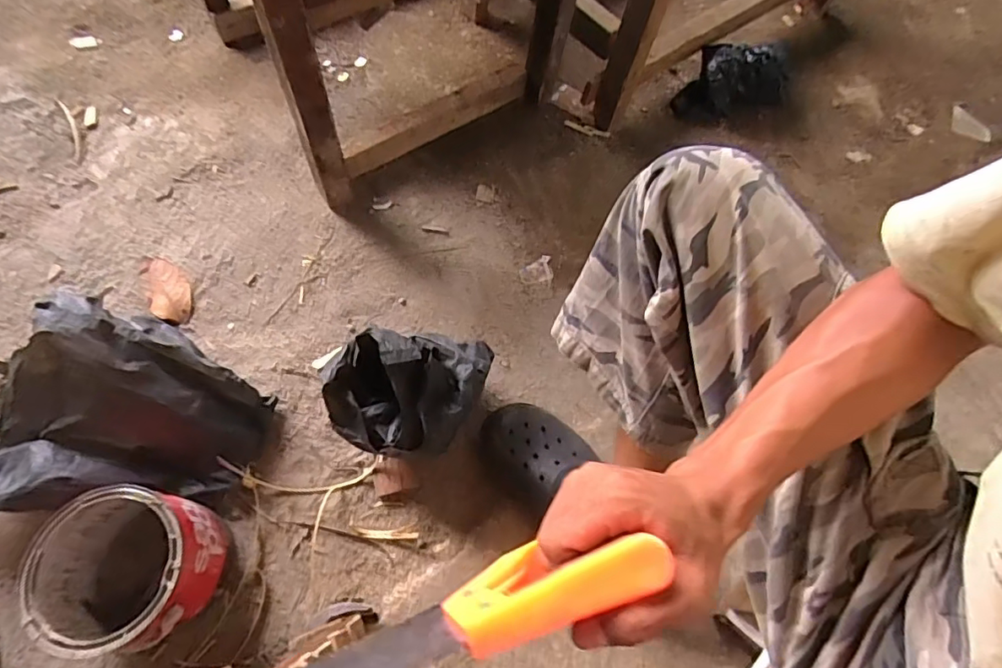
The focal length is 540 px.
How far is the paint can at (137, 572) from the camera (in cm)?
60.9
